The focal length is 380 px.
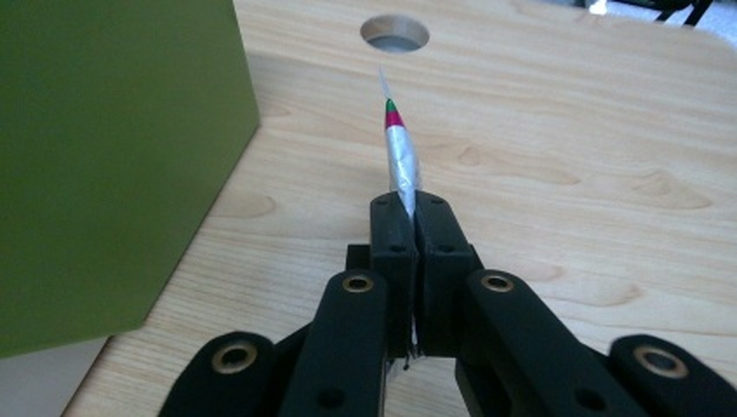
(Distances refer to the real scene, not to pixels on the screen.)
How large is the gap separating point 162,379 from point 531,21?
0.329 metres

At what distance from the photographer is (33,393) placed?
0.373 feet

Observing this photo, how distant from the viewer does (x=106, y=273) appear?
122mm

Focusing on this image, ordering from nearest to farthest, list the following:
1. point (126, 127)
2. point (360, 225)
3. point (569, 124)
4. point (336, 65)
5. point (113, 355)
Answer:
point (126, 127) → point (113, 355) → point (360, 225) → point (569, 124) → point (336, 65)

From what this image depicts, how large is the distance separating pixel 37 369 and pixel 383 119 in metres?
0.183

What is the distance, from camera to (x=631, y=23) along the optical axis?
29.9 centimetres

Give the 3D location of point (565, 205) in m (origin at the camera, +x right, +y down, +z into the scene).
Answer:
(0.101, -0.001, 0.191)

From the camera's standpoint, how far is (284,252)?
0.168 metres

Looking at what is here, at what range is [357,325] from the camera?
0.061 metres

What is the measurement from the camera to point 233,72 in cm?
17.1

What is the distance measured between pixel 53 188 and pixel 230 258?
77 millimetres

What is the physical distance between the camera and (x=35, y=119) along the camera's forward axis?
88 mm

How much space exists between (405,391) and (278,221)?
9.1cm

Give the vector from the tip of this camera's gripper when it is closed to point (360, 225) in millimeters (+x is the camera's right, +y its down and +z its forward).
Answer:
(-12, 1, 67)

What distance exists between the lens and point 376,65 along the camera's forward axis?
251 mm

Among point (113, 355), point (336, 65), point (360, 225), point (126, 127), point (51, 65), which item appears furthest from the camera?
point (336, 65)

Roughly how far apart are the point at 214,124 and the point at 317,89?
86 mm

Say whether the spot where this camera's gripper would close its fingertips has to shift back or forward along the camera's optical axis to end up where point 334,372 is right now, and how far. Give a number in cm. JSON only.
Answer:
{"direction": "back", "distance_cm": 6.0}

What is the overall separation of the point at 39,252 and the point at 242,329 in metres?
0.072

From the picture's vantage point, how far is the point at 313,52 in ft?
0.838

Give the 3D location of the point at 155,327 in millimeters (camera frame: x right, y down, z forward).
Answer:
(-83, 47, 147)

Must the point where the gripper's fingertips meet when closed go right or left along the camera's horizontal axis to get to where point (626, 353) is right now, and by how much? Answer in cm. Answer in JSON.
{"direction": "right", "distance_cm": 3.0}

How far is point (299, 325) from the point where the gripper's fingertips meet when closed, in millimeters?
66

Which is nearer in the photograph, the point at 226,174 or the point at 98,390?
the point at 98,390

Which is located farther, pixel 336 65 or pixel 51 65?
pixel 336 65

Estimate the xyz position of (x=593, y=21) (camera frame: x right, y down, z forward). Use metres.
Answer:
(0.180, -0.149, 0.298)

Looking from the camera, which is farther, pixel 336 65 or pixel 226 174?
pixel 336 65
